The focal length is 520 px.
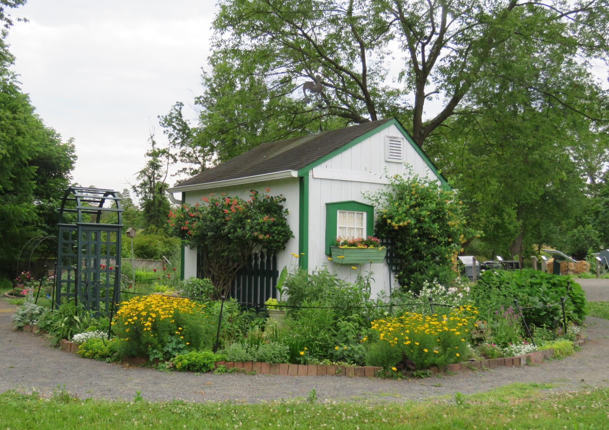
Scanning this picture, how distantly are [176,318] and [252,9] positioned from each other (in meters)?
12.6

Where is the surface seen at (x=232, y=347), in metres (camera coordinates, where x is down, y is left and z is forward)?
(1.86, 1.00, 7.24)

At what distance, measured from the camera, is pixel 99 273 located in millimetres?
10367

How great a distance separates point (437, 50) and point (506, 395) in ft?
48.3

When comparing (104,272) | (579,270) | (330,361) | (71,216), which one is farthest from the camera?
(579,270)

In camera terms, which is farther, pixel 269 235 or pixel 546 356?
pixel 269 235

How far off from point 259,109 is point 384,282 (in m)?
10.5

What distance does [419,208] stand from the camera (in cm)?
1048

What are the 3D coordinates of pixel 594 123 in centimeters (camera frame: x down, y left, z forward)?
(-298, -940, 1675)

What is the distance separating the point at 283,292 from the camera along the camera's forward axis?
923cm

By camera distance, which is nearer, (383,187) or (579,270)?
(383,187)

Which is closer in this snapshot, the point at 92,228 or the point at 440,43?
the point at 92,228

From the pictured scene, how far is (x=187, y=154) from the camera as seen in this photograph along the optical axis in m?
35.5

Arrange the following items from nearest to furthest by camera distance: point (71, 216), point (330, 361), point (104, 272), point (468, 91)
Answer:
1. point (330, 361)
2. point (104, 272)
3. point (468, 91)
4. point (71, 216)

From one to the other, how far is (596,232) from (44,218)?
36.6 metres

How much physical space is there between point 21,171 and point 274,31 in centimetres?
1182

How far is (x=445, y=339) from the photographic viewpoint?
23.2ft

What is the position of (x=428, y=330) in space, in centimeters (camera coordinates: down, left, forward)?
(155, -166, 690)

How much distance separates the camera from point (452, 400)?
18.6 ft

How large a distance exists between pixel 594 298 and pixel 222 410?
1687cm

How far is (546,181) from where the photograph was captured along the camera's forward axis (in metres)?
17.9

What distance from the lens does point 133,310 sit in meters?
7.41

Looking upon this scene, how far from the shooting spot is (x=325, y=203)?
10164 millimetres
